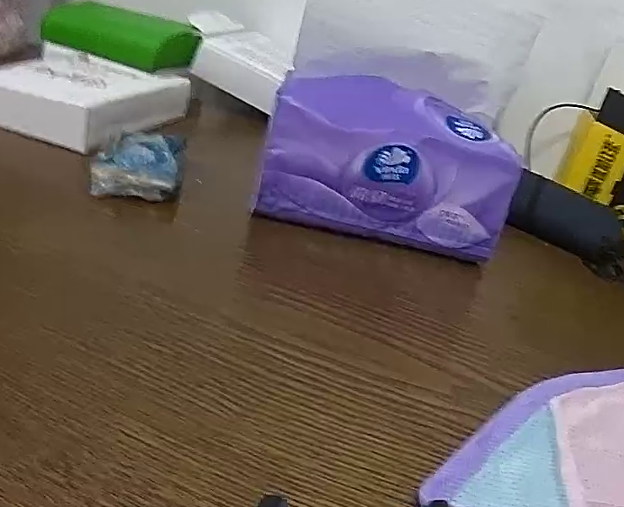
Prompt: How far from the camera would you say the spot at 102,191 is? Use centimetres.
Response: 31.5

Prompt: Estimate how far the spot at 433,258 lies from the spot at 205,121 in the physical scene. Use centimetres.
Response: 21.3

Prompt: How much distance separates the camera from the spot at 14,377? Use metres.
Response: 0.191

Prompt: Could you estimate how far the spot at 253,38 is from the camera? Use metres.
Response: 0.514

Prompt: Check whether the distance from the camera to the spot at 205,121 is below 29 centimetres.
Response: no

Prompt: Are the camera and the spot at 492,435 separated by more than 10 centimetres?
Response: yes

